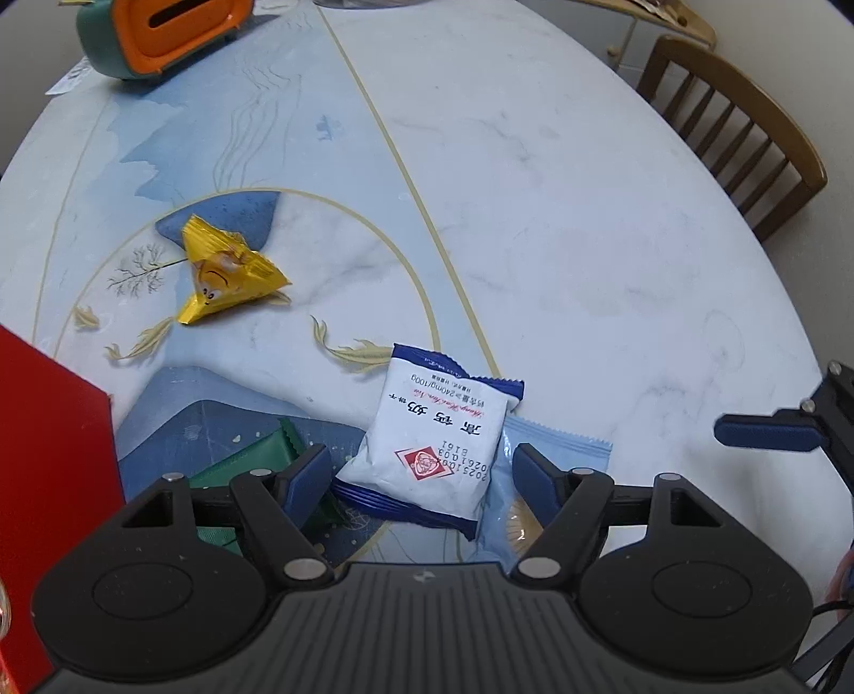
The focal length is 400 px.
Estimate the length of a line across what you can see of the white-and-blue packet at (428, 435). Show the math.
Physical size ~ 7.5 cm
Edges: (400, 520), (454, 361)
Size in the image = sqrt((454 - 400)**2 + (520 - 361)**2) = 168 px
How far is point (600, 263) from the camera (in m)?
0.226
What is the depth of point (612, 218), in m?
0.243
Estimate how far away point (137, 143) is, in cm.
25.0
